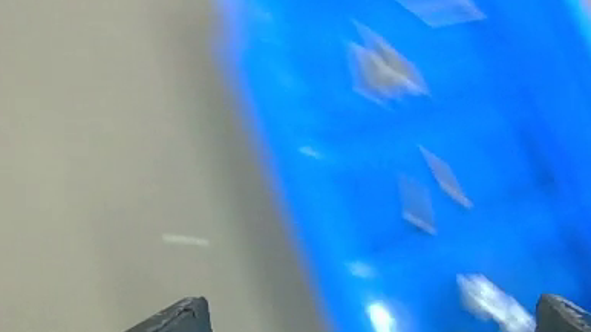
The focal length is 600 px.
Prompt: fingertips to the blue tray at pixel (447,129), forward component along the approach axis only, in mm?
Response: 227 millimetres

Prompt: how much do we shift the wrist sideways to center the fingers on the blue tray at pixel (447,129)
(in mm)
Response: right 51 millimetres

